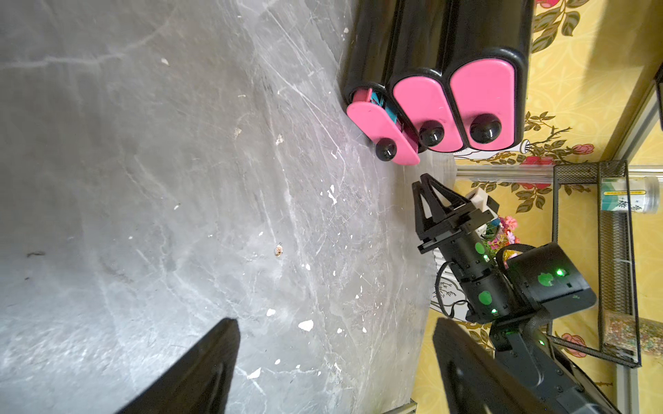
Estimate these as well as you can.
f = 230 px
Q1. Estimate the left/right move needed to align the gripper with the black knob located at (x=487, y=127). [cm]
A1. right 15.9 centimeters

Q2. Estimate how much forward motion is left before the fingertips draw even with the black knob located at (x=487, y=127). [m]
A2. around 0.182 meters

